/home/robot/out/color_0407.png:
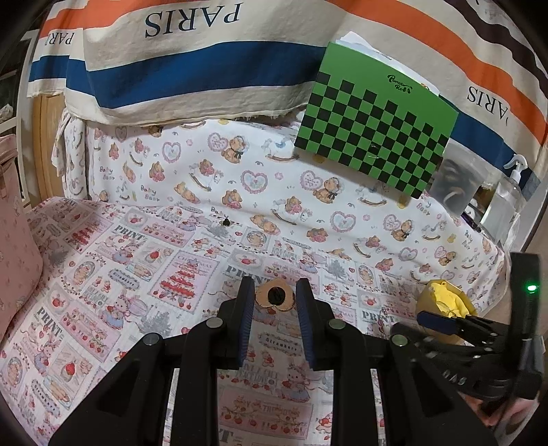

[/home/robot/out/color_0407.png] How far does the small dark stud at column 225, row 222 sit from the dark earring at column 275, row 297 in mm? 199 millimeters.
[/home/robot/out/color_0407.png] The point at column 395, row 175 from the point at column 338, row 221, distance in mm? 101 millimeters.
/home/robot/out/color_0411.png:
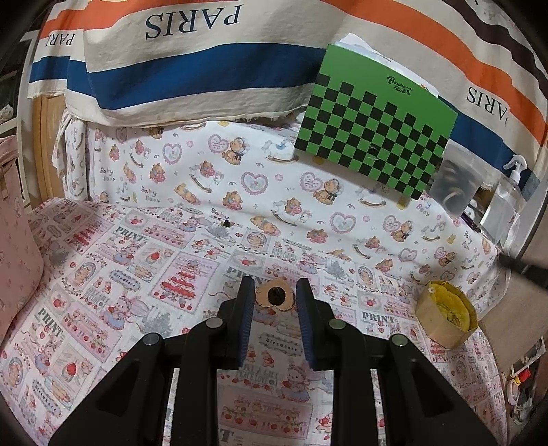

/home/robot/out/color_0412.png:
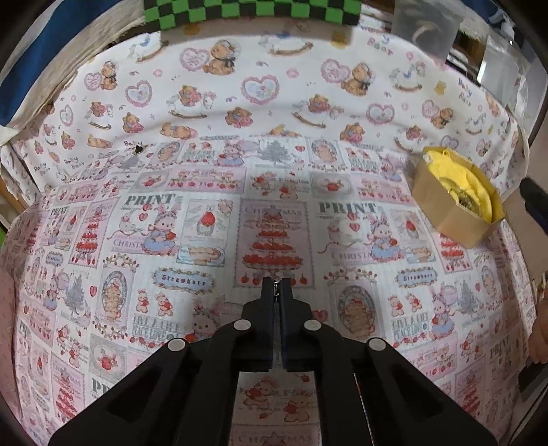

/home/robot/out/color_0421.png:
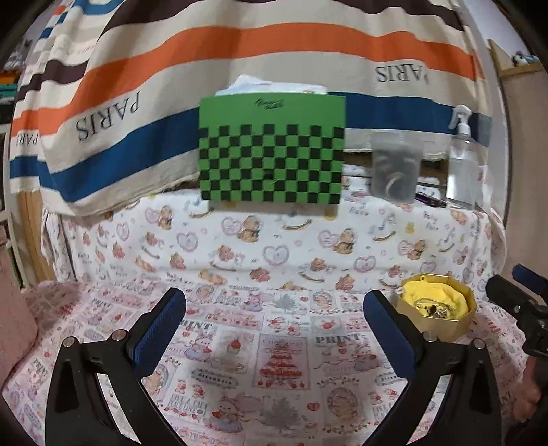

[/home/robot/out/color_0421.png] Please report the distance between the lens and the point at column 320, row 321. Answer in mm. 244 millimeters.
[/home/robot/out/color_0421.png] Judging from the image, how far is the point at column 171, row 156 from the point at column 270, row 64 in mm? 226 millimeters.
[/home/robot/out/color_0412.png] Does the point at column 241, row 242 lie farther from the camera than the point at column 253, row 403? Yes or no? Yes.
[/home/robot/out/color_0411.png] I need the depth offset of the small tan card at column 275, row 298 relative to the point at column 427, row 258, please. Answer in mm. -160 millimeters.
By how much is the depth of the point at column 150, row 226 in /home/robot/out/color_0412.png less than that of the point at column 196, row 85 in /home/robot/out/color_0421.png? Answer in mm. 98 millimeters.
